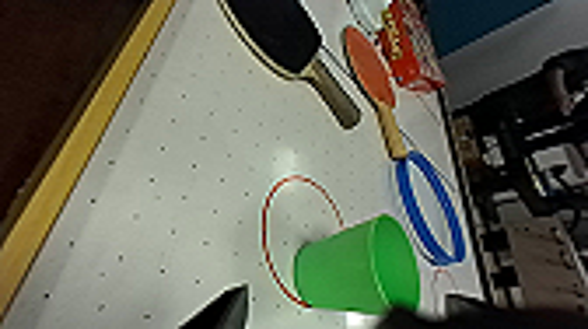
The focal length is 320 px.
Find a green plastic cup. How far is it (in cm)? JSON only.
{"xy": [355, 271], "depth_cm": 22.7}
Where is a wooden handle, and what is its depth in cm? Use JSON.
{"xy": [390, 131], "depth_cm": 51.9}
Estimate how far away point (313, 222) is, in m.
0.320
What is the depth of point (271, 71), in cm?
35.1
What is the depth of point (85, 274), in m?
0.167
